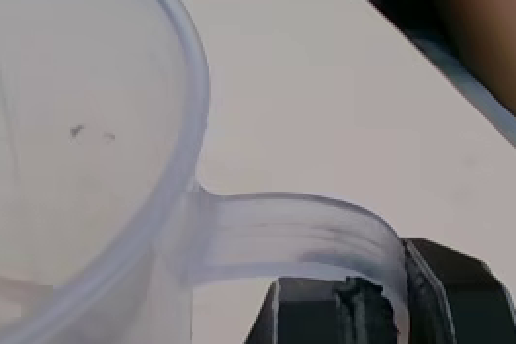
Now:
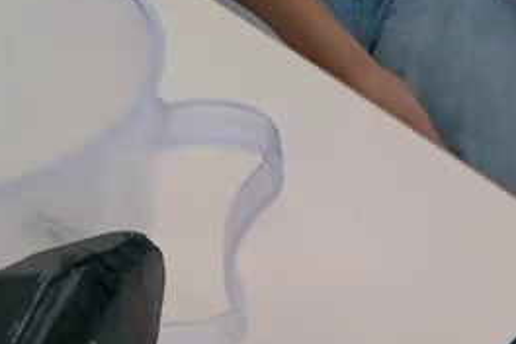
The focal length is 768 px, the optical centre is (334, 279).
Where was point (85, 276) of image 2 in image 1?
on the gripper
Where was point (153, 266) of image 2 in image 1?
on the gripper
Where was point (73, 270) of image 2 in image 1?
on the gripper
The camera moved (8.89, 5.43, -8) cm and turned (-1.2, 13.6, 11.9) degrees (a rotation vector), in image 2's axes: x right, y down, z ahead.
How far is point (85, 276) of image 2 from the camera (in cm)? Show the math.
In image 1: it moves with the camera, so can't triangulate
Depth by eye: about 7.5 cm
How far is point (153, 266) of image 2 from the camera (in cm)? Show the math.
In image 1: it moves with the camera, so can't triangulate
Depth by eye: about 9.4 cm
